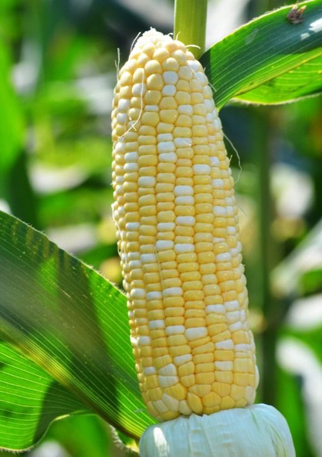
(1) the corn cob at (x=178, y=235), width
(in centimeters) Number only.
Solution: 5.5
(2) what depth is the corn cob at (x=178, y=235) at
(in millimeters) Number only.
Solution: 540
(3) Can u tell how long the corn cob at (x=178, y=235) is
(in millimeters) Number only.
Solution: 175
